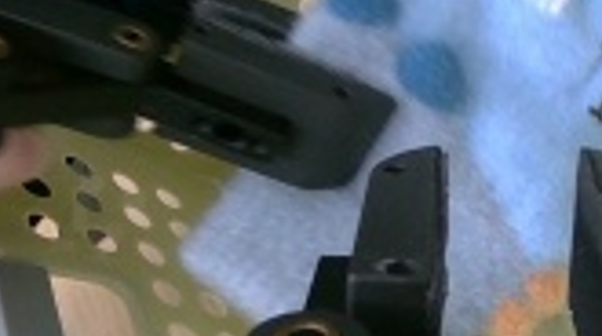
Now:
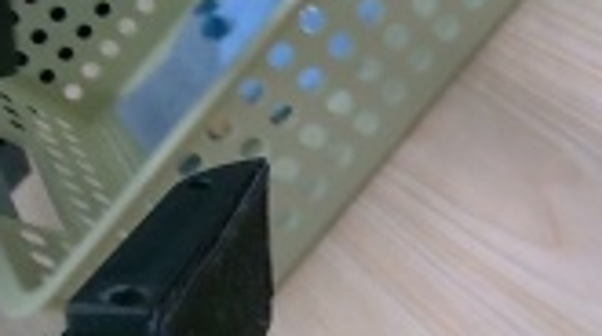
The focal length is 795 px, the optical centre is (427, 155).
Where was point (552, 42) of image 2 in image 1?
out of view
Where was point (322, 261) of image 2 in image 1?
out of view
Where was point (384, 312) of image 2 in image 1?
out of view
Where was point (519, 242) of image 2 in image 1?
out of view
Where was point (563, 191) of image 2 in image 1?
out of view
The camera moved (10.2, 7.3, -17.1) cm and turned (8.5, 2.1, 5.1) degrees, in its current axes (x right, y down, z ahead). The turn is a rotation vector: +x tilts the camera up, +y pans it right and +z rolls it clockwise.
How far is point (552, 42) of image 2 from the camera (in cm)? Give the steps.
Same point in image 1: out of view, so can't triangulate
Estimated depth ≈ 28.6 cm
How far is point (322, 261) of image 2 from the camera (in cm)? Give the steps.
Same point in image 1: out of view, so can't triangulate
Estimated depth ≈ 30.0 cm
